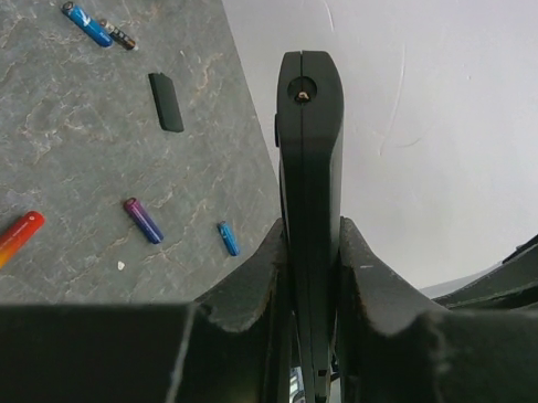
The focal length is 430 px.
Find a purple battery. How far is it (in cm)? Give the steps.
Position in the image: (133, 207)
Endpoints: (127, 199), (159, 242)
Apparent span = √((159 - 127)² + (242 - 199)²) = 54 px
Real span ≈ 4.4 cm
Distance = focal length × real span / apparent span = 430 × 4.4 / 54 = 35.0 cm
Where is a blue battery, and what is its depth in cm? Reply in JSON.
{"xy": [71, 10], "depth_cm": 31.6}
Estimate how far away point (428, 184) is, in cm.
79.2
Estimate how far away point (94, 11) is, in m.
0.355
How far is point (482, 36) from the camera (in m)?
0.731
